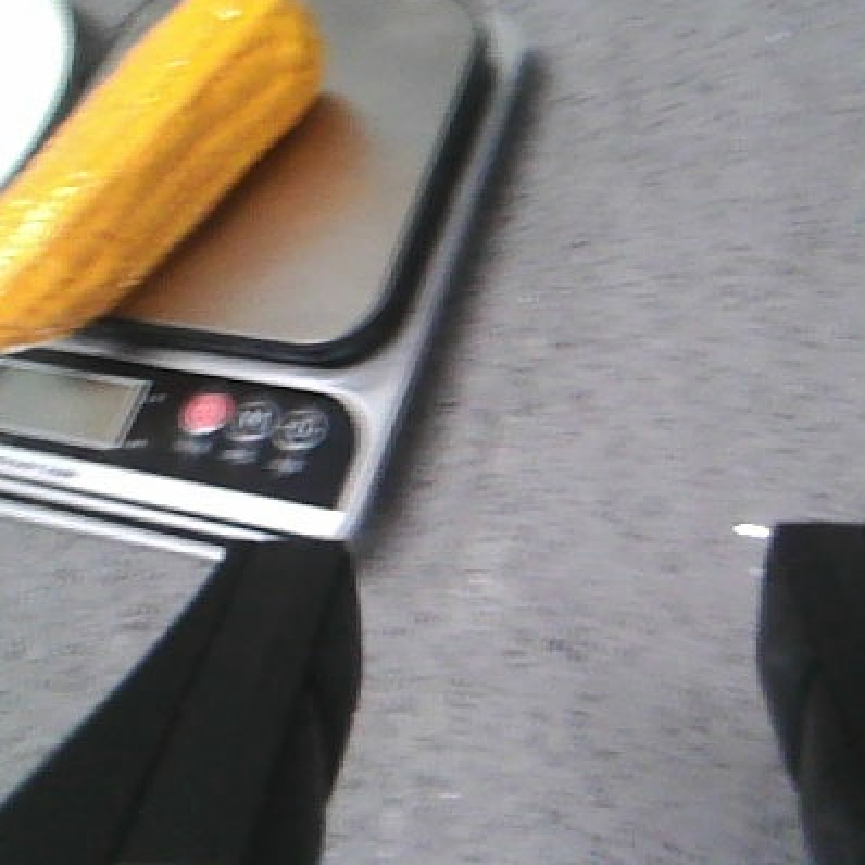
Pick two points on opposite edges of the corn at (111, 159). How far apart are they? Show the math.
True span ≈ 4.4 cm
Endpoints: (69, 118), (188, 232)
Apparent span = √((188 − 69)² + (232 − 118)²) = 165 px
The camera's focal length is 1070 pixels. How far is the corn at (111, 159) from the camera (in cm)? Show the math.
Distance from the camera = focal length × true span ÷ apparent span = 1070 × 4.4 ÷ 165 = 28.5 cm
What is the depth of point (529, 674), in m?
0.265
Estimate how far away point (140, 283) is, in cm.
31.6
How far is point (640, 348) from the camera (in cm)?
31.1
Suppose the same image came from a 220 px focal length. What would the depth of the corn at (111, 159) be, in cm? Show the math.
Distance from the camera = focal length × true span ÷ apparent span = 220 × 4.4 ÷ 165 = 5.9 cm
